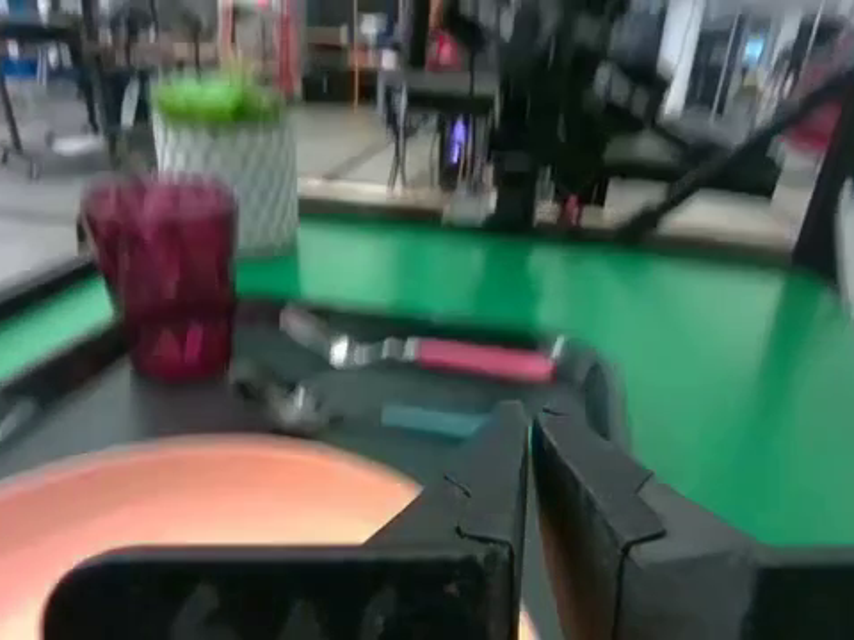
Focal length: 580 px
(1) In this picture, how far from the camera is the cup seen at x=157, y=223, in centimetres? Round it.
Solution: 35 cm
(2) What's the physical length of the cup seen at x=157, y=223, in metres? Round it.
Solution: 0.14 m
